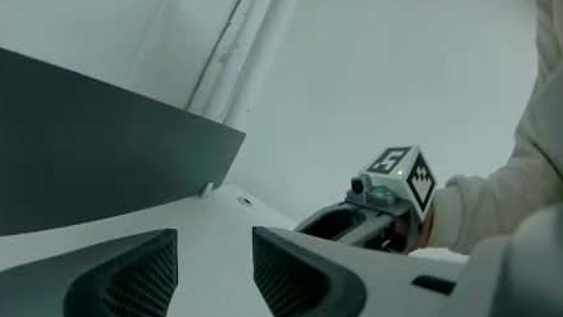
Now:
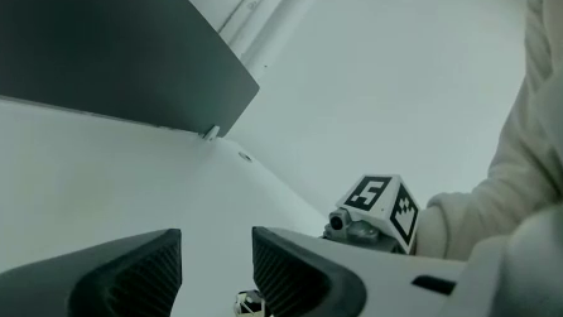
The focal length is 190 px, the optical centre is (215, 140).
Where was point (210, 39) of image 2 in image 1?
[187, 117]
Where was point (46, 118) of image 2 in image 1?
[51, 233]
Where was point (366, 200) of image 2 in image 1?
moved
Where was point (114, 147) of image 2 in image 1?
hidden
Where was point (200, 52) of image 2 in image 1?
[180, 131]
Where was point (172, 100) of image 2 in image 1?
[162, 178]
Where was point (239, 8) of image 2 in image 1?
[210, 62]
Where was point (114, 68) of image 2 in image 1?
[101, 175]
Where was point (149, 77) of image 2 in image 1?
[136, 169]
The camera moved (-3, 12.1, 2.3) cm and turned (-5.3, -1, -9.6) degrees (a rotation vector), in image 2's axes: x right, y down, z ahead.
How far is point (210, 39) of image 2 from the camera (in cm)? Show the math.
Match in image 1: (187, 117)
Lens distortion: too large to triangulate
Depth ≈ 38.6 cm
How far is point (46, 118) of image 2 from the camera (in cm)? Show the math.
Match in image 1: (51, 233)
Lens distortion: too large to triangulate
Depth ≈ 23.7 cm
